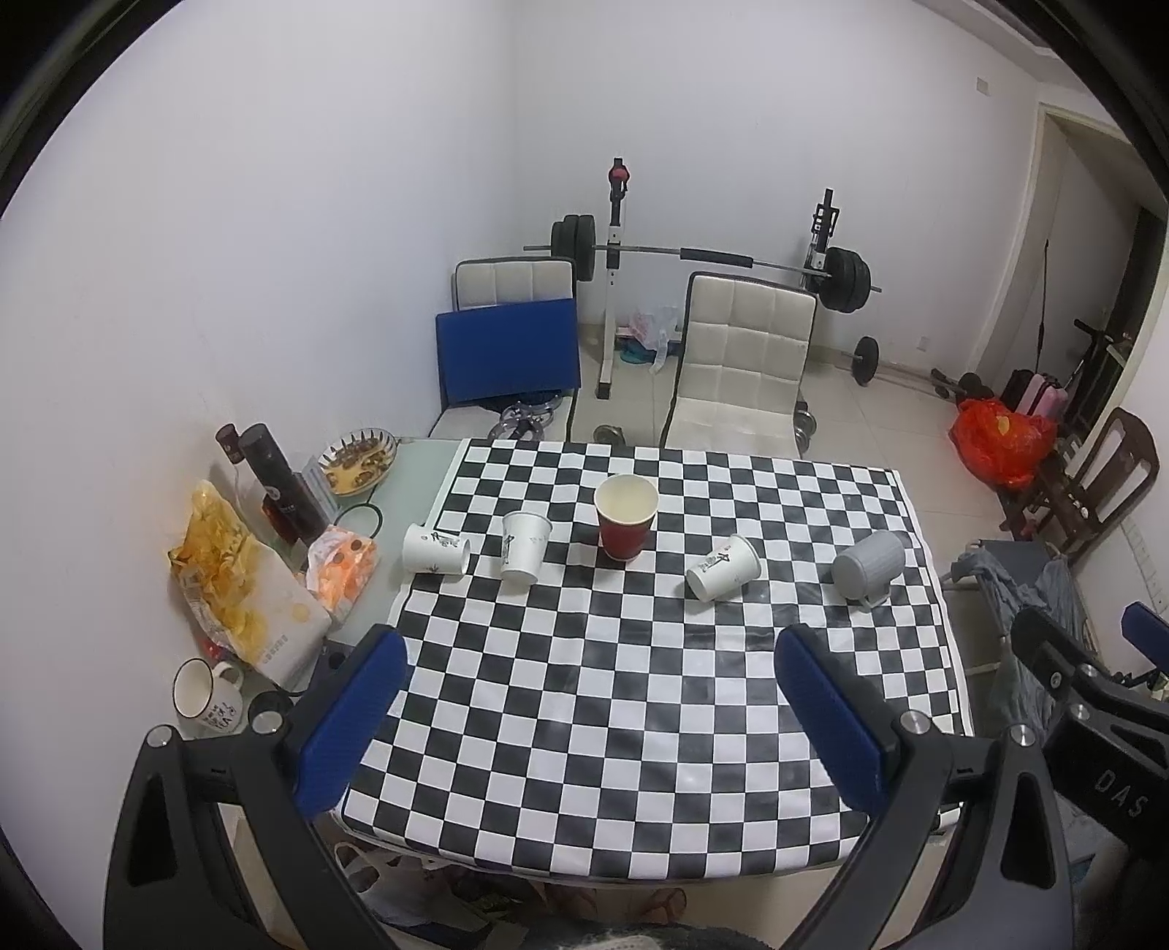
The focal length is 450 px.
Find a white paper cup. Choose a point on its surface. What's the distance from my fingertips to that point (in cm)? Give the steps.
Where the fingertips would meet: pixel (585, 611), depth ≈ 13.1 cm
White paper cup: pixel (524, 546), depth ≈ 60.3 cm
Ahead = object depth - fingertip depth = 60.3 - 13.1 = 47.2 cm
Right of the fingertips ≈ -8.3 cm
Down from the fingertips ≈ 3.6 cm
Distance = √(ahead² + right² + down²) = √(47.2² + (-8.3)² + 3.6²) = 48.1 cm
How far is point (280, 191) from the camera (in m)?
0.49
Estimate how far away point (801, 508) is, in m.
0.71
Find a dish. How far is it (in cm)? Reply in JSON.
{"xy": [360, 459], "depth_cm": 79.0}
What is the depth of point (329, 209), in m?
0.64
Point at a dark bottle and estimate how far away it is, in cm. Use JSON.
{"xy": [282, 487], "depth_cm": 53.4}
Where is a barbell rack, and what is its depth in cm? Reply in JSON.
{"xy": [702, 256], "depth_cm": 173.3}
